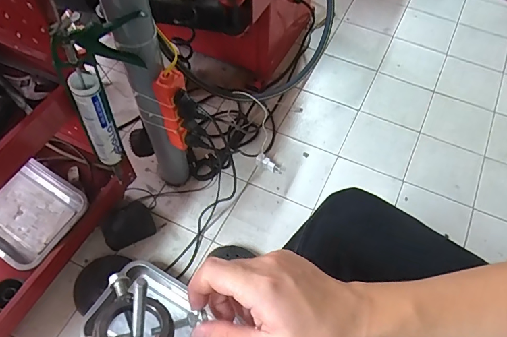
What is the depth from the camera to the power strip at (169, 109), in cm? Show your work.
Edges: (174, 68), (177, 149)
Real size parallel to the image plane ≈ 17.1 cm
Apparent size = sqrt((177 - 174)^2 + (149 - 68)^2) = 81 px
Focal length ≈ 380 px
Distance = focal length * real size / apparent size = 380 * 17.1 / 81 = 80.2 cm
